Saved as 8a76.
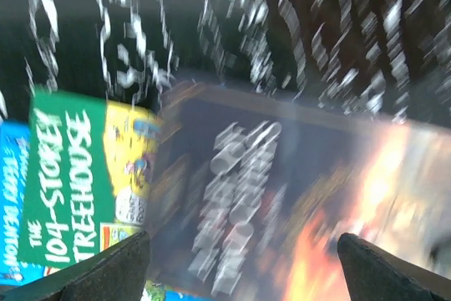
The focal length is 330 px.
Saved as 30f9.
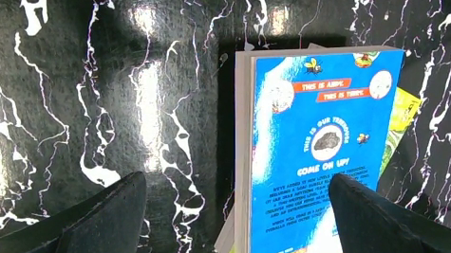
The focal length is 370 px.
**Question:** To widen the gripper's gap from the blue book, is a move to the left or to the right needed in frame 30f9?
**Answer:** left

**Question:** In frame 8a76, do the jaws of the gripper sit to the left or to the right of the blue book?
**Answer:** right

